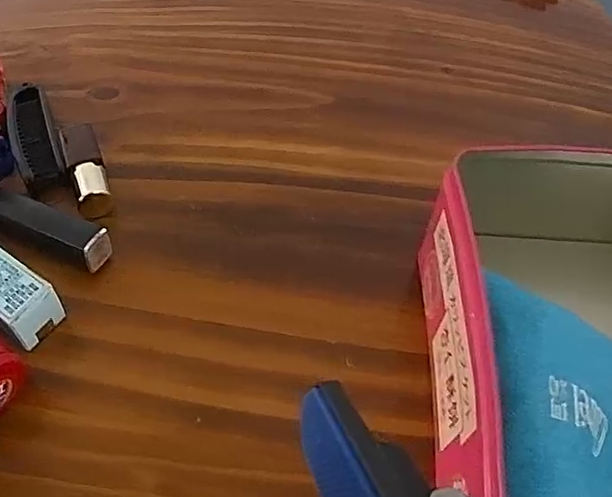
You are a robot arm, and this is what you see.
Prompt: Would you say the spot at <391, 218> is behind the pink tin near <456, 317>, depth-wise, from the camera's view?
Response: yes

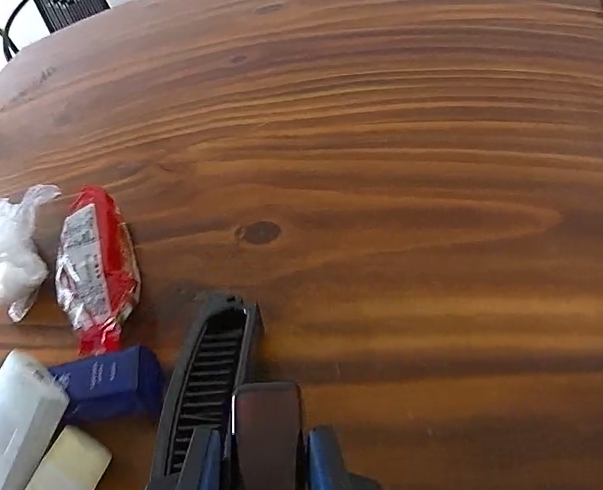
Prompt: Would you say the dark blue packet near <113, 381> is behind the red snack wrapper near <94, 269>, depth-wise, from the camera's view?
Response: no

